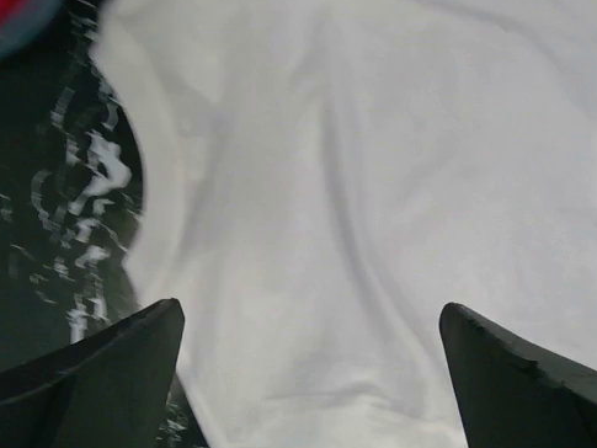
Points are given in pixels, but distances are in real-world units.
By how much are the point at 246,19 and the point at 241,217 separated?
13.6cm

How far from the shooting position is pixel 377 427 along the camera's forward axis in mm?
370

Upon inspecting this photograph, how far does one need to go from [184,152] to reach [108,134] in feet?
0.169

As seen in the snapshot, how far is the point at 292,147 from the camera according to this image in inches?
13.69

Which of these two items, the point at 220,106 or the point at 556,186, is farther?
the point at 556,186

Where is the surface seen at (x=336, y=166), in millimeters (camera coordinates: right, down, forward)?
(28, -41, 351)

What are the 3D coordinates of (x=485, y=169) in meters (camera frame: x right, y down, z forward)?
(0.142, -0.041, 0.361)

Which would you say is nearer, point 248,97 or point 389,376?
point 248,97

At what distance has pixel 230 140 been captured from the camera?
13.54 inches

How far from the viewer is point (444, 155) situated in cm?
35.7

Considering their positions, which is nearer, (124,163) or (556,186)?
(124,163)

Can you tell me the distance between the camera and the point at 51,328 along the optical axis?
0.344 m

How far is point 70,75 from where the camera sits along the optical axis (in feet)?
1.090

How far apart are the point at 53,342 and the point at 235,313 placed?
13.2 centimetres

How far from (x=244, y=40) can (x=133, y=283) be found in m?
0.188

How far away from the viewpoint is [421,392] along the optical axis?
0.371 metres

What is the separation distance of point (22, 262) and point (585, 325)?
0.433 m

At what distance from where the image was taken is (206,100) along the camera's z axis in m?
0.340

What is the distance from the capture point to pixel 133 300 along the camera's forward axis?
347 mm

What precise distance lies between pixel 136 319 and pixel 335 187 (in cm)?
24.4

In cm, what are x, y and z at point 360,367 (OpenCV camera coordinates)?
(4.8, 11.1, 36.5)
